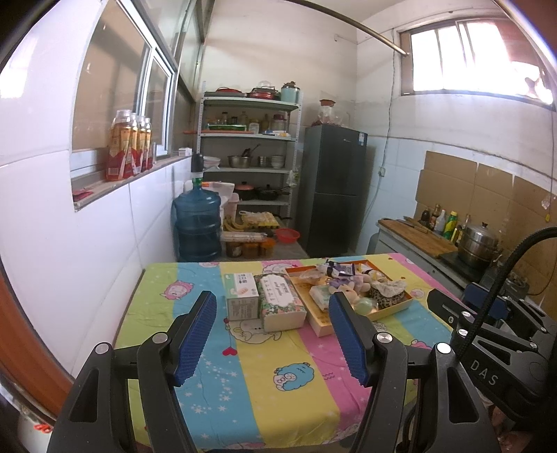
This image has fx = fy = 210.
I want the one farther from the camera, point (160, 138) or point (382, 110).
Options: point (160, 138) | point (382, 110)
point (382, 110)
How far from the camera would you say point (292, 204) is?
Options: 2.5 meters | 1.4 meters
2.5 meters
Range to point (249, 369)?
Options: 0.3 meters | 0.9 meters | 0.5 meters
0.3 meters
